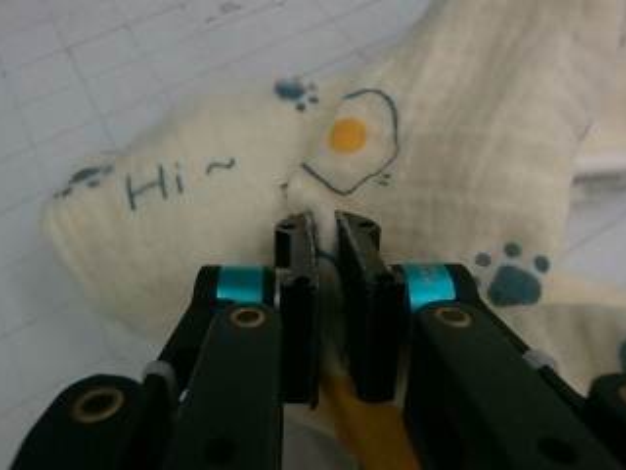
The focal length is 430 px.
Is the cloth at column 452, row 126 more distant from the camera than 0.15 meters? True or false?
false

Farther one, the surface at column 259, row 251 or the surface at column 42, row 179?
Farther: the surface at column 42, row 179

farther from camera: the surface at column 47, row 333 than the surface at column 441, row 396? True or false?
true

